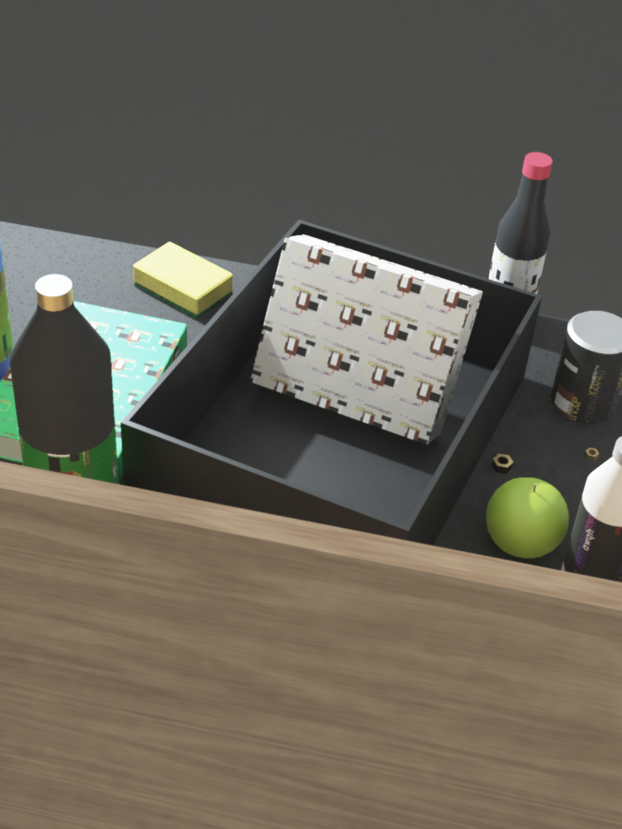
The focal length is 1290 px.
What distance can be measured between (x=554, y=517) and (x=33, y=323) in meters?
0.531

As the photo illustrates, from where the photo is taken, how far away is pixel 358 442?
55.51 inches

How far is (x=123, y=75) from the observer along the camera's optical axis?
12.308 feet

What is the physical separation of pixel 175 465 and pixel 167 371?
0.108 m

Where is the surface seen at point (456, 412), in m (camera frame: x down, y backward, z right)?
(-0.002, -1.456, 0.164)

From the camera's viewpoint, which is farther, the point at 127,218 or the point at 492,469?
the point at 127,218

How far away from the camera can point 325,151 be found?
137.94 inches

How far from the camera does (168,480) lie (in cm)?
126.3

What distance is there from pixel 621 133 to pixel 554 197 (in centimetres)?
42.9

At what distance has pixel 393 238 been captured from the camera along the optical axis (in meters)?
3.217

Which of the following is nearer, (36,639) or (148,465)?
(36,639)

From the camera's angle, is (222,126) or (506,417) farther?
(222,126)

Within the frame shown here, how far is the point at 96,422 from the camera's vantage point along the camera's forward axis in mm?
1147

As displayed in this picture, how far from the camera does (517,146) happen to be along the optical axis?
358.2 centimetres

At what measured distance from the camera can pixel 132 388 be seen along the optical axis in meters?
1.406

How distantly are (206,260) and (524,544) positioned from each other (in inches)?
24.02

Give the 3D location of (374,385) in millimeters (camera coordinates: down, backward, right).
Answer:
(-31, -1380, 68)
